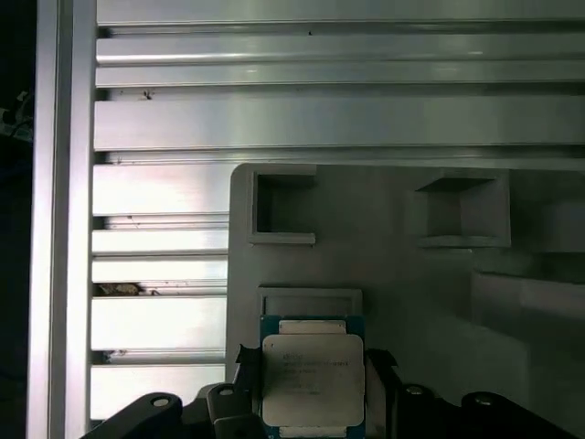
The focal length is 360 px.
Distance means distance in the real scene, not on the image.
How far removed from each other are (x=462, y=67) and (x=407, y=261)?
126 millimetres

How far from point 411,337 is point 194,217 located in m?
0.145

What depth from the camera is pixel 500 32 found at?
22.5 cm

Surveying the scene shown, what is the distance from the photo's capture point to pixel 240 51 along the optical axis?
224 mm

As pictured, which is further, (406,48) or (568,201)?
(406,48)

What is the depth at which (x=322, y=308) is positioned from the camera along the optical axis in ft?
0.644

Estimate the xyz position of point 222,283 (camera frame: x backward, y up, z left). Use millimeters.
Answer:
(-215, -34, 40)

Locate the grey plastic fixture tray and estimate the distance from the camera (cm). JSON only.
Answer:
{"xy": [402, 294], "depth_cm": 20.8}

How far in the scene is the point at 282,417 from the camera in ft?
0.488

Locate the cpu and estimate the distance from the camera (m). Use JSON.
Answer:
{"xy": [313, 377], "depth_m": 0.150}

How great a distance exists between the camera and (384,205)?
8.28 inches

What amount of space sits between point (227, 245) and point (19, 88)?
4.218 feet

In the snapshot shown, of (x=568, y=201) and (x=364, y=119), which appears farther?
(x=364, y=119)

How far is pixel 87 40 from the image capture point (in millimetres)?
223

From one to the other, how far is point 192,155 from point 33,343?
14.5 cm

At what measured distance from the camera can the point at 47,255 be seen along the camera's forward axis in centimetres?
21.4

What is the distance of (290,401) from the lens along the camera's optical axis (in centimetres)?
14.9

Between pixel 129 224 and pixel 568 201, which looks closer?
pixel 568 201

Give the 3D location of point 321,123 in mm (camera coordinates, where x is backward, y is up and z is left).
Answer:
(-221, 61, -18)
